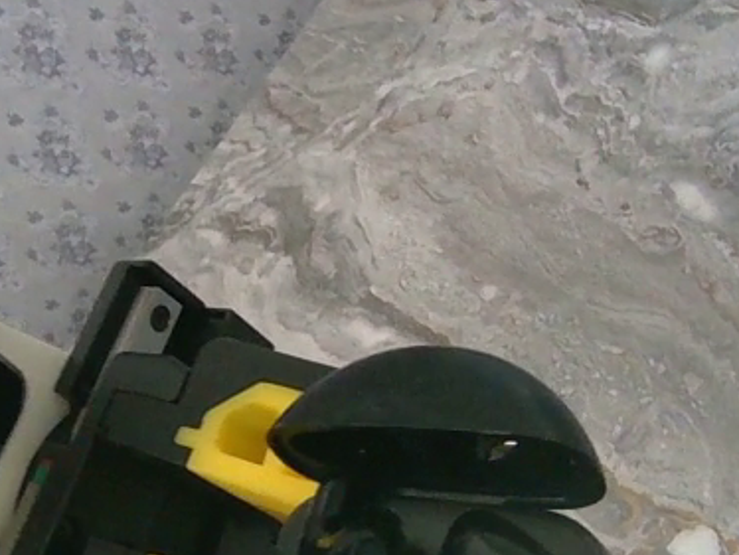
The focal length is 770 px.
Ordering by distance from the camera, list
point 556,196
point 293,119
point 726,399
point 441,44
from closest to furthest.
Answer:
point 726,399 < point 556,196 < point 441,44 < point 293,119

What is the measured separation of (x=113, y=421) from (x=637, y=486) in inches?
10.86

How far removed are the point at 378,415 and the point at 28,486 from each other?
0.262 ft

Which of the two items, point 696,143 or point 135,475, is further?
point 696,143

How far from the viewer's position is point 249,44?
2.539 ft

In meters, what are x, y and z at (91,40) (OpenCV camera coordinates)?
(-0.244, -0.208, 0.672)

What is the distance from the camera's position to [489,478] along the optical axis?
10.4 centimetres

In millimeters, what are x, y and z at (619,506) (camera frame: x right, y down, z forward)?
(111, 103, 351)

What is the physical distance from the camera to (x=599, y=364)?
1.293 feet

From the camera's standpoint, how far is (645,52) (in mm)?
494

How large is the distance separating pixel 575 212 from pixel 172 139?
43.4 centimetres

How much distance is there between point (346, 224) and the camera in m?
0.557

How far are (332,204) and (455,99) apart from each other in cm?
11.3

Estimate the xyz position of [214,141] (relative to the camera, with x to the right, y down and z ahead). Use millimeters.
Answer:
(-158, -137, 779)

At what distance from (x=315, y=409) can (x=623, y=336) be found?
0.321 metres

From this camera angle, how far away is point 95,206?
71.3cm

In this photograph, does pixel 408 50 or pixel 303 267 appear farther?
pixel 408 50

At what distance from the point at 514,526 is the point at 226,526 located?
2.84 inches

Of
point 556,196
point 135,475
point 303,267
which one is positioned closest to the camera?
point 135,475

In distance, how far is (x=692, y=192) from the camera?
42.1 centimetres

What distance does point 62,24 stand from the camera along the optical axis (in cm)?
65.2

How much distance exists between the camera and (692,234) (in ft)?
1.337

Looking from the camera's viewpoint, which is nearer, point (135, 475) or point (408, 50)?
point (135, 475)
